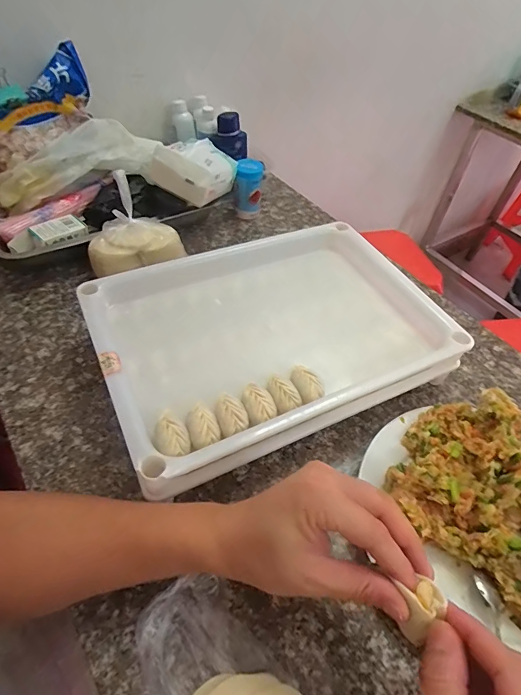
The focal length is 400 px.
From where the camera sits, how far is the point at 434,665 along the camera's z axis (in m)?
0.23

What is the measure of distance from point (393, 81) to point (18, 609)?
144.3 centimetres

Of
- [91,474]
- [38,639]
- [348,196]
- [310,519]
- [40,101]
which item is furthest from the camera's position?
[348,196]

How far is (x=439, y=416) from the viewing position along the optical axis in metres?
0.42

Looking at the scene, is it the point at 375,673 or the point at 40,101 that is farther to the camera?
the point at 40,101

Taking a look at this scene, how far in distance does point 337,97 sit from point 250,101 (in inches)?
11.78

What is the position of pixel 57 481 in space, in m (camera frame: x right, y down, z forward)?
(-0.199, 0.132, 0.395)

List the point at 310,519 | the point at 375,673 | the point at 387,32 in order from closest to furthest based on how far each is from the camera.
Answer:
the point at 310,519, the point at 375,673, the point at 387,32

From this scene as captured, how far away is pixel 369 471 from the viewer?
15.83 inches

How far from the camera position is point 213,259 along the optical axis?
20.30 inches

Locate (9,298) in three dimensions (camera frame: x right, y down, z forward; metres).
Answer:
(-0.343, -0.068, 0.549)

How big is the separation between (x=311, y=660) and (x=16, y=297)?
544 millimetres

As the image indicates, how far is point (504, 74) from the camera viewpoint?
1.27 meters

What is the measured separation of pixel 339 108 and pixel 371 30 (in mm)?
199

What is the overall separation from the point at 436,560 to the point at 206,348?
30.5cm

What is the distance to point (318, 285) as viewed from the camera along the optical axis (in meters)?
0.53

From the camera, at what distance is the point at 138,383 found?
403 millimetres

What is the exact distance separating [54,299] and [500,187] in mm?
1809

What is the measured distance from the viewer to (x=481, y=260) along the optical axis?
192.4cm

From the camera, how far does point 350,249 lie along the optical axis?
0.56 m

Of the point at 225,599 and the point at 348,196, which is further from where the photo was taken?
the point at 348,196

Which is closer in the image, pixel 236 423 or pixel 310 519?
pixel 310 519

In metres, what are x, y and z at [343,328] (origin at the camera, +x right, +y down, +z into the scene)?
(0.100, -0.023, 0.482)
